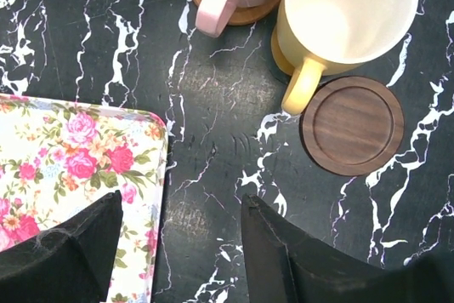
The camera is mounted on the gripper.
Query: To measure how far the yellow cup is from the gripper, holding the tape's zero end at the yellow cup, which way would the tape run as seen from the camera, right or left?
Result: left
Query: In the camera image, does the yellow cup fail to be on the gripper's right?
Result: no
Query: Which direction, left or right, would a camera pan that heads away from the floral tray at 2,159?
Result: right
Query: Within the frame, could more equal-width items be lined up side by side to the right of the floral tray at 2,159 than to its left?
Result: yes
